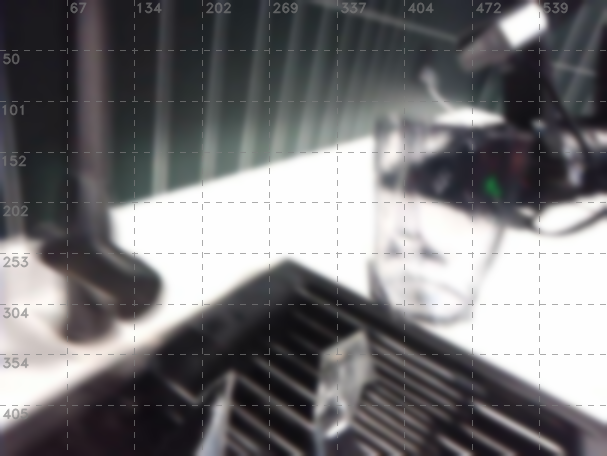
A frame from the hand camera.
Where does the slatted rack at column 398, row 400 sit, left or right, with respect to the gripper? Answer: Right.
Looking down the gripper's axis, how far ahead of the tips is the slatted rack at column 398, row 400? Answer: ~25.4 centimeters.
